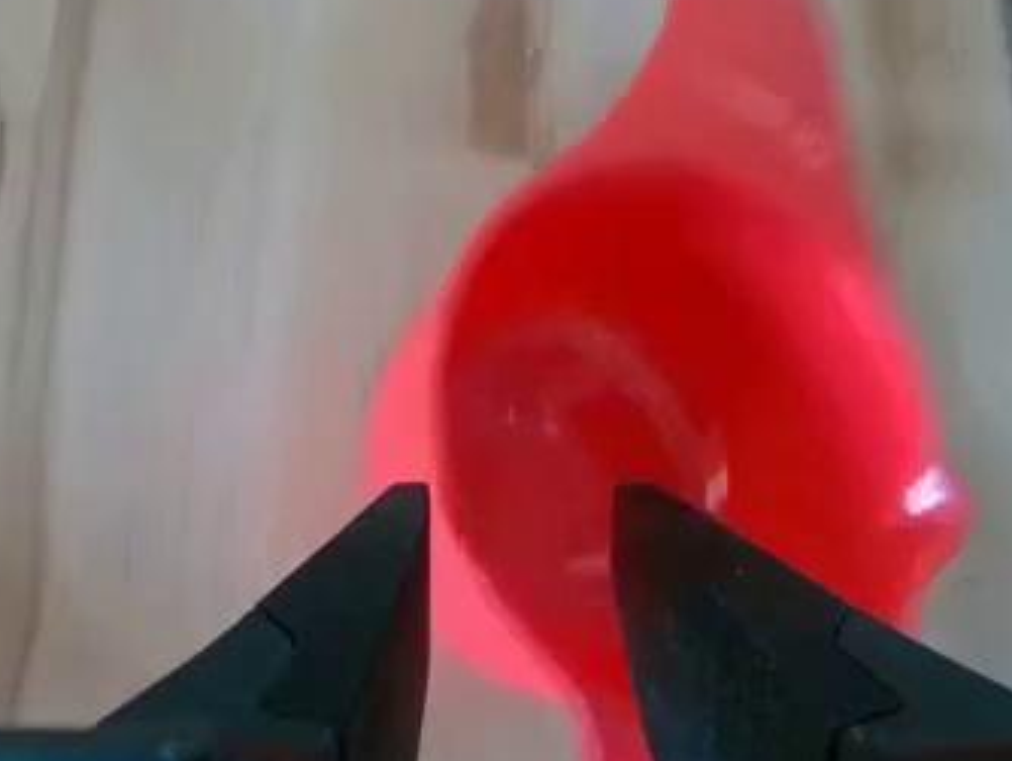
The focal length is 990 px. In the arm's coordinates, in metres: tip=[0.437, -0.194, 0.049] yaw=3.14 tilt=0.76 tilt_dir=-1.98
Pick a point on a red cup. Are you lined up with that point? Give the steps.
Red cup: pixel (655, 341)
Where the gripper would land, going straight down: (387, 583)
Offset right in the image ≈ 0.040 m
Offset up in the image ≈ 0.039 m
Image right, in the arm's axes = (cos(yaw), sin(yaw)) = (cos(3.14), sin(3.14)) = (-1.000, 0.002)
Image up, in the arm's axes = (-sin(yaw), cos(yaw)) = (-0.002, -1.000)
Move = offset right × image right + offset up × image up = 0.040 × (-1.000, 0.002) + 0.039 × (-0.002, -1.000) = (-0.040, -0.039) m
Target = tip + move = (0.437, -0.194) + (-0.040, -0.039) = (0.397, -0.233) m
Distance to move = √((-0.040)² + (-0.039)²) = 0.056 m
Lined up (within 0.02 m)? 0.056 ≥ 0.02, so no
